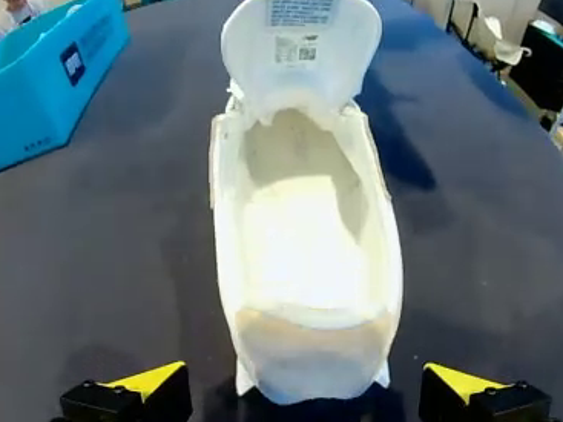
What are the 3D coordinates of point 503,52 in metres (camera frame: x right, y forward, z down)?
(1.282, 1.434, -0.995)

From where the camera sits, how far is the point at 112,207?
279 mm

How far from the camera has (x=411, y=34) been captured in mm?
505

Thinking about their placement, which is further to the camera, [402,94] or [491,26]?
[491,26]

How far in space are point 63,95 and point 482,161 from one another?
0.512 meters

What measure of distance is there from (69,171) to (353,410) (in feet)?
1.213

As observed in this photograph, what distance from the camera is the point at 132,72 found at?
0.453 metres

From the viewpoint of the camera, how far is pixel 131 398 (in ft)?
0.222

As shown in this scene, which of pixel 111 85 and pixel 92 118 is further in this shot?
pixel 111 85

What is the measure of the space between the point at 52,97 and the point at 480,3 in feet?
8.064

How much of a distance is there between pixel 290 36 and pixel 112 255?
215 millimetres

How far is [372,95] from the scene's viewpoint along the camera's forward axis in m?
0.364

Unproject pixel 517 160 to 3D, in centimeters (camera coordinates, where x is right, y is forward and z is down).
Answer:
(26.4, 29.4, -6.5)

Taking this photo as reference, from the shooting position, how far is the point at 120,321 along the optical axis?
211 millimetres

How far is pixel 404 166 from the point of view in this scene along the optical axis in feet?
0.947

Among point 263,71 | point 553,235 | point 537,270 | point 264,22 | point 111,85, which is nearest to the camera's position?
point 264,22

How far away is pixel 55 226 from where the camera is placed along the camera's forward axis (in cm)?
27.1

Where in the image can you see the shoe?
[307,255]
